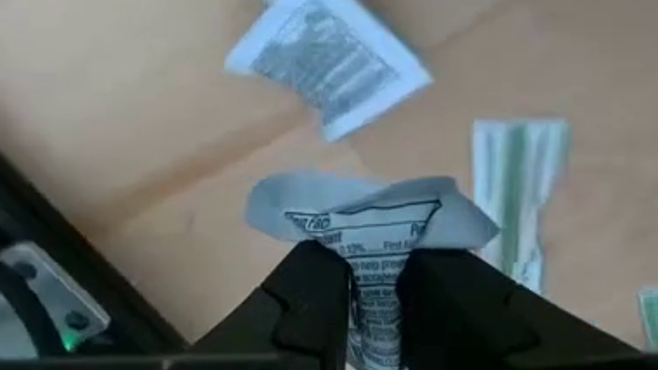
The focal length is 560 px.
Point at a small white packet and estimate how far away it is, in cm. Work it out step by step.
Location: (316, 44)
Endpoints: (265, 11), (385, 110)
Size in the image = √((385 − 265)² + (110 − 11)²) = 156 px
Real size ≈ 5.3 cm
Distance = focal length × real size / size in the image = 560 × 5.3 / 156 = 19.0 cm
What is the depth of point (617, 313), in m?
0.244
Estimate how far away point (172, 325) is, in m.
0.253
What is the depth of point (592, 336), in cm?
6.1
